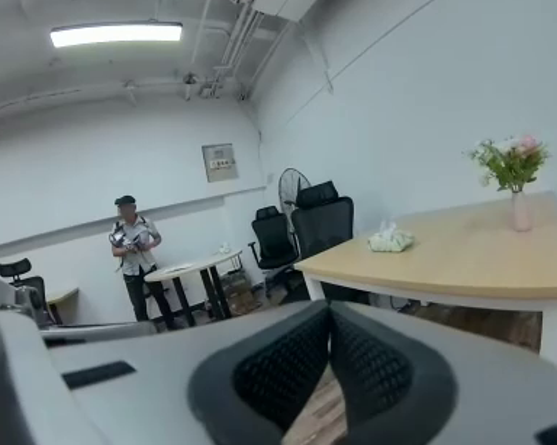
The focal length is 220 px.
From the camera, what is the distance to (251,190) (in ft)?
11.23

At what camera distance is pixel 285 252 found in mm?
3125

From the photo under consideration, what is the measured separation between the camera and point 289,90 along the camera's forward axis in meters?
2.43

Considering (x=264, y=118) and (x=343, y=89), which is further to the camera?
(x=264, y=118)

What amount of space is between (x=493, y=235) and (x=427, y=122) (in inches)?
39.20

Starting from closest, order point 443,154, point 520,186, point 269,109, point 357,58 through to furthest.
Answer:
point 520,186, point 443,154, point 357,58, point 269,109

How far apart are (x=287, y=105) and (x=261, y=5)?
120.6cm

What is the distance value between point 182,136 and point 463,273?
3.44 m

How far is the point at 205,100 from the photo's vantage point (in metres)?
3.12

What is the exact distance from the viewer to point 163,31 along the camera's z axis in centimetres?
152.7

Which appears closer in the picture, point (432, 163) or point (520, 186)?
point (520, 186)

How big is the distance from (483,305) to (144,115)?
374.8cm

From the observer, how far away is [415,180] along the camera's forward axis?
131.9cm

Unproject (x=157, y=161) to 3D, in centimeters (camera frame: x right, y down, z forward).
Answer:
(-166.4, -77.6, 286.7)

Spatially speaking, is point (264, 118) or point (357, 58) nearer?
point (357, 58)

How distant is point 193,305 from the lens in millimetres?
3070

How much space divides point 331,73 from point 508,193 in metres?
1.80

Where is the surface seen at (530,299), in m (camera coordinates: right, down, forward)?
(0.438, 0.161, 0.226)

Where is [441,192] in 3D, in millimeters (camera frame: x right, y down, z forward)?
(1057, -185, 1164)

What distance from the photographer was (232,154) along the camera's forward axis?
329.8cm

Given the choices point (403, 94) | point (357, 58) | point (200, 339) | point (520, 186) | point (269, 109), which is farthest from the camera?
point (269, 109)

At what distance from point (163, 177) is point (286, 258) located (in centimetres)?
196.3

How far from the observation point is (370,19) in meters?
1.20
